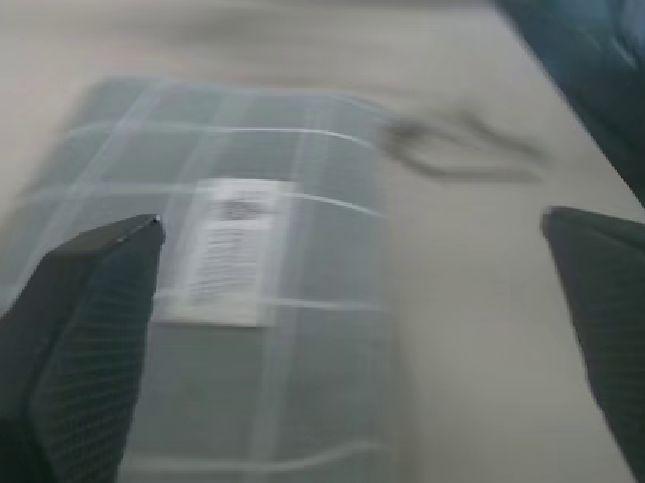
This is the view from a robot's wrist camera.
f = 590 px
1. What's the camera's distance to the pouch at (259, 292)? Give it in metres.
0.178 metres.
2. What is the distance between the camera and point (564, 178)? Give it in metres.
0.242 metres.
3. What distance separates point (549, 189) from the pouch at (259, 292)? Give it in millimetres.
129 millimetres.
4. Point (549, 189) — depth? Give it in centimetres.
23.6 centimetres.
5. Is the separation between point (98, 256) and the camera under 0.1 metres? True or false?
True.
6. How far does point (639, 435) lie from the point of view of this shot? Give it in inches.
3.0 inches.
